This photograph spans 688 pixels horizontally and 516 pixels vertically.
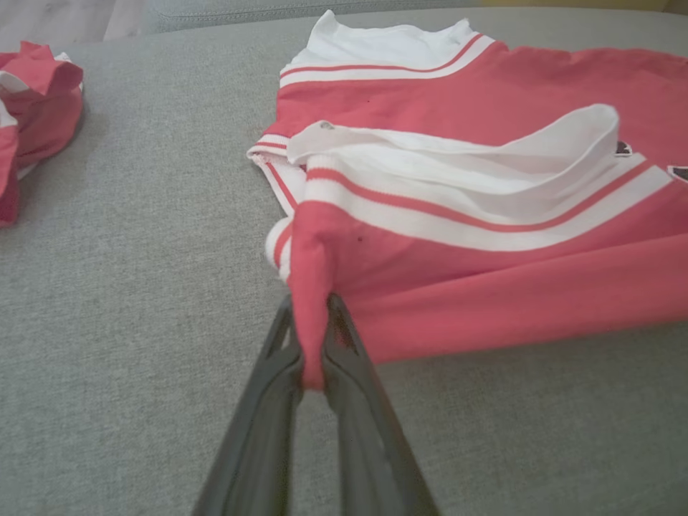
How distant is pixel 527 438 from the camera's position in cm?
14.0

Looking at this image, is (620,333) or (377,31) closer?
(620,333)

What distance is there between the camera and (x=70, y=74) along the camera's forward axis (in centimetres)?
19.9

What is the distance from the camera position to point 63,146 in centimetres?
20.0

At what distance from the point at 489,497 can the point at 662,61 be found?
352 millimetres

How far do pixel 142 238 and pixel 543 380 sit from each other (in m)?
0.194

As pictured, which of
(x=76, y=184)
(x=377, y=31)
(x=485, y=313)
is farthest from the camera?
(x=377, y=31)

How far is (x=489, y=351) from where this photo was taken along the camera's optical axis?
15.5cm

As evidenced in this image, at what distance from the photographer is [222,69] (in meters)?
0.266

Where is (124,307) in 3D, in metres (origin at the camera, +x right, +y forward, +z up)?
(-0.097, 0.145, -0.022)

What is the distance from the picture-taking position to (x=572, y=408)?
148 mm

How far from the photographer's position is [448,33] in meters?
0.285

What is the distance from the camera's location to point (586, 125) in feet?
0.488

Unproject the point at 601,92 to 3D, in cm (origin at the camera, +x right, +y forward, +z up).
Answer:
(18.3, 26.4, 11.8)

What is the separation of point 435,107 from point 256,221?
14.0 centimetres

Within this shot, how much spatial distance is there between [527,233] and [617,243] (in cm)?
3.5

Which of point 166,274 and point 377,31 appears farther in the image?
point 377,31

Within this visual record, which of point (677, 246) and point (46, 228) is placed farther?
point (46, 228)

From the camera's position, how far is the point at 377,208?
0.111m

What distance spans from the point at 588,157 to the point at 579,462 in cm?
12.0

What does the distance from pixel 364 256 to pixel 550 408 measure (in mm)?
108

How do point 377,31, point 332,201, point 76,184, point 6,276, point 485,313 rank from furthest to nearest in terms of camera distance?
point 377,31
point 76,184
point 6,276
point 485,313
point 332,201

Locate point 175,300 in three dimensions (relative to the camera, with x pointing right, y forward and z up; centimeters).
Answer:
(-7.5, 14.9, -1.9)
